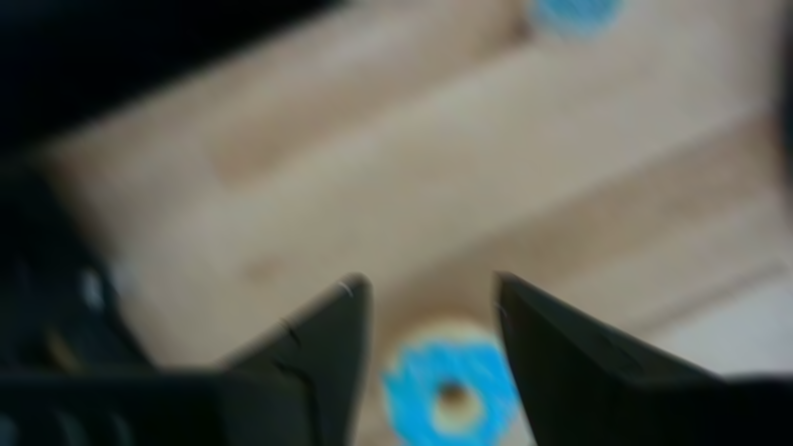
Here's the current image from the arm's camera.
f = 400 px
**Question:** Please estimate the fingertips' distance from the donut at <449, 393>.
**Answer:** 0.152 meters.

